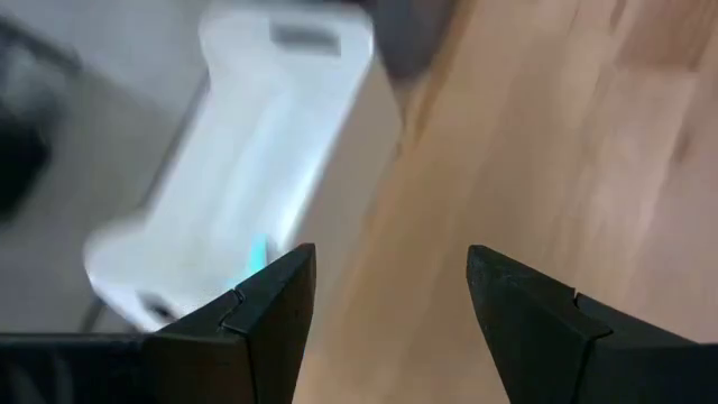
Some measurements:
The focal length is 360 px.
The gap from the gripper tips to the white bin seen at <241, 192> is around twenty-one centimetres.
